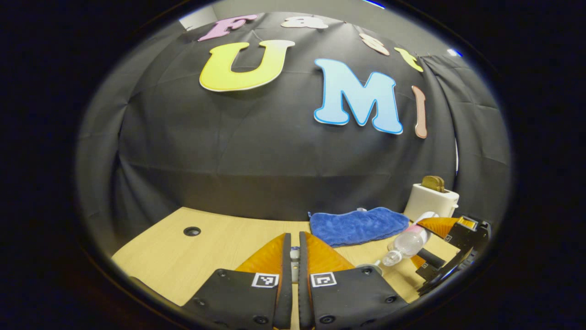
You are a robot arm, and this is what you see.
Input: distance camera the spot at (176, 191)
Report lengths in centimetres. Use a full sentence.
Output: The photo places the spot at (176, 191) at a depth of 42.1 centimeters.
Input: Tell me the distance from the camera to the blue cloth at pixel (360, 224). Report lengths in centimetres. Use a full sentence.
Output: From where the picture was taken, the blue cloth at pixel (360, 224) is about 42.0 centimeters away.
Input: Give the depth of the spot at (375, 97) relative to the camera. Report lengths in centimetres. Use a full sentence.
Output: Looking through the camera, the spot at (375, 97) is about 43.4 centimeters away.
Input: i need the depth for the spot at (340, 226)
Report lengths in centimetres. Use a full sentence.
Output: The spot at (340, 226) lies at roughly 42.0 centimeters from the camera.
